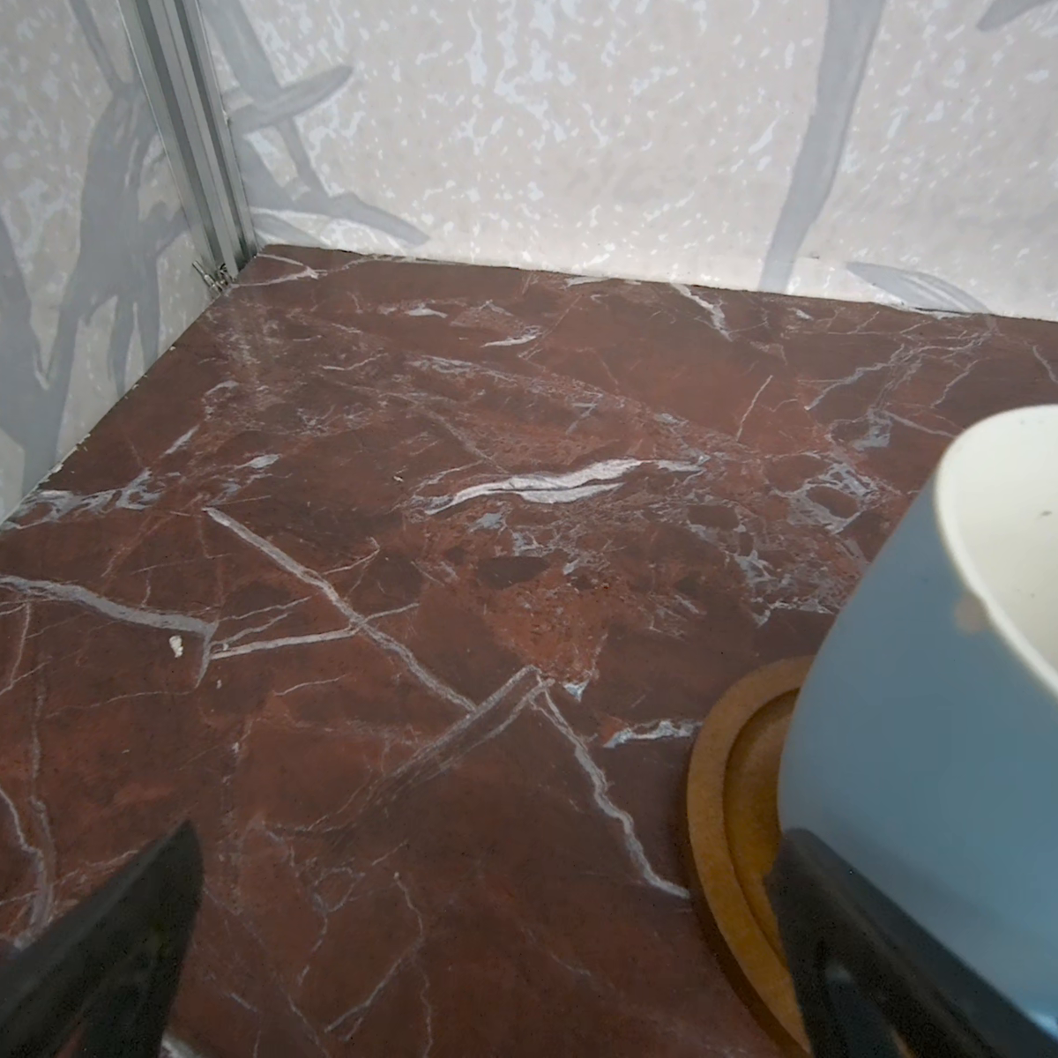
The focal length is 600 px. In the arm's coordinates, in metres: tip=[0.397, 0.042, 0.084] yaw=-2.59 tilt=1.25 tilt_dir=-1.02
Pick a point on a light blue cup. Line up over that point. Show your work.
Light blue cup: at (1015, 732)
Where the gripper would land: (481, 977)
Offset right in the image ≈ 0.070 m
Offset up in the image ≈ 0.005 m
Image right, in the arm's axes = (cos(yaw), sin(yaw)) = (cos(-2.59), sin(-2.59)) = (-0.852, -0.524)
Image up, in the arm's axes = (-sin(yaw), cos(yaw)) = (0.524, -0.852)
Move = offset right × image right + offset up × image up = 0.070 × (-0.852, -0.524) + 0.005 × (0.524, -0.852) = (-0.057, -0.041) m
Goal = tip + move = (0.397, 0.042) + (-0.057, -0.041) = (0.340, 0.001) m
Length of the move = √((-0.057)² + (-0.041)²) = 0.070 m
Lined up already (within 0.02 m)? 0.070 ≥ 0.02, so no
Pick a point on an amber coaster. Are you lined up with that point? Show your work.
Amber coaster: at (731, 788)
Where the gripper would land: (481, 977)
Offset right in the image ≈ 0.072 m
Offset up in the image ≈ 0.038 m
Image right, in the arm's axes = (cos(yaw), sin(yaw)) = (cos(-2.59), sin(-2.59)) = (-0.852, -0.524)
Image up, in the arm's axes = (-sin(yaw), cos(yaw)) = (0.524, -0.852)
Move = offset right × image right + offset up × image up = 0.072 × (-0.852, -0.524) + 0.038 × (0.524, -0.852) = (-0.041, -0.070) m
Goal = tip + move = (0.397, 0.042) + (-0.041, -0.070) = (0.356, -0.028) m
Length of the move = √((-0.041)² + (-0.070)²) = 0.081 m
Lined up (within 0.02 m)? 0.081 ≥ 0.02, so no
